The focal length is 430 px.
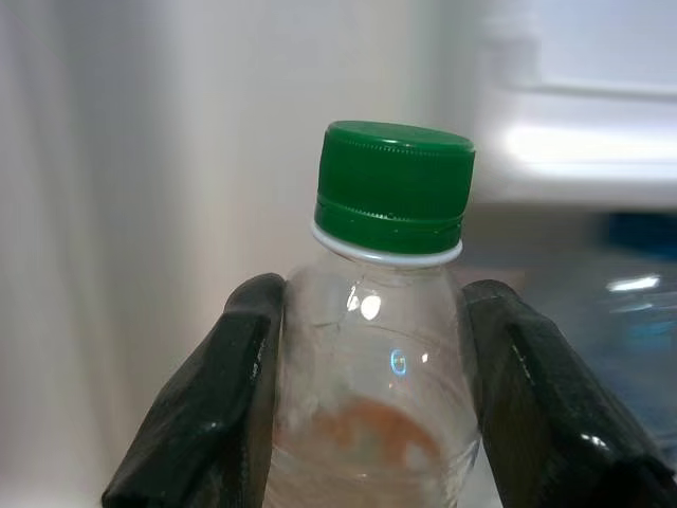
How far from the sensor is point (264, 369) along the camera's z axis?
0.069 meters

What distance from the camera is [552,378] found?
6.2 centimetres

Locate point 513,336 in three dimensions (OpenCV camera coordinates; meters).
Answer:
(0.028, 0.014, 0.071)

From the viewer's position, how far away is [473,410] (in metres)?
0.086

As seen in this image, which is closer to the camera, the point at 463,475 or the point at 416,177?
the point at 416,177

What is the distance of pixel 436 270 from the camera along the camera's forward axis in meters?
0.083

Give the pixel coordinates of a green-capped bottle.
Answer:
(374, 370)

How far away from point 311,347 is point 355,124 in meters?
0.043

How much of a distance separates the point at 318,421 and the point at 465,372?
0.031 metres

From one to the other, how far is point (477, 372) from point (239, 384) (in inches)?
1.90

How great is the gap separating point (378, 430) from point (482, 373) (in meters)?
0.024

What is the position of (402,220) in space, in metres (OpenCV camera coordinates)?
(0.010, -0.005, 0.070)

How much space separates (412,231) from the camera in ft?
0.236

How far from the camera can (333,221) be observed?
7.6 centimetres

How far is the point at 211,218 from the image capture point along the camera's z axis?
204 millimetres

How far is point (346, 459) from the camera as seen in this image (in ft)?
0.289
